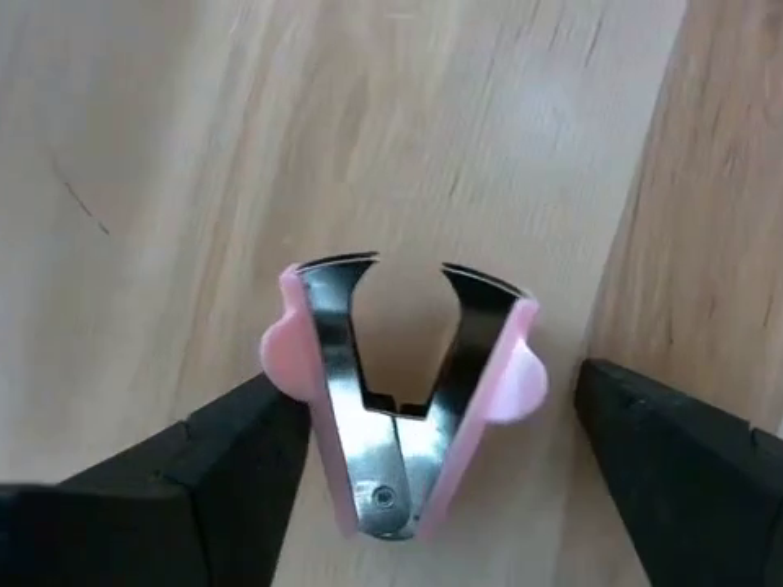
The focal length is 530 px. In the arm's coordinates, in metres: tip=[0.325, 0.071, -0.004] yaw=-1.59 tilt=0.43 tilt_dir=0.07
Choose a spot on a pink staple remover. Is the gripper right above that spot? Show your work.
Pink staple remover: pixel (393, 450)
Spot straight below the gripper: (452, 392)
Gap right in the picture ≈ -0.011 m
Gap up in the picture ≈ -0.006 m
Picture right, in the arm's axes = (cos(yaw), sin(yaw)) = (cos(-1.59), sin(-1.59)) = (-0.019, -1.000)
Picture up, in the arm's axes = (-sin(yaw), cos(yaw)) = (1.000, -0.019)
Move = gap right · picture right + gap up · picture up = -0.011 · (-0.019, -1.000) + (-0.006) · (1.000, -0.019) = (-0.006, 0.011) m
New position = tip + move = (0.325, 0.071) + (-0.006, 0.011) = (0.319, 0.082) m
Distance to move = √((-0.006)² + 0.011²) = 0.013 m
Lined up (within 0.02 m)? 0.013 < 0.02, so yes
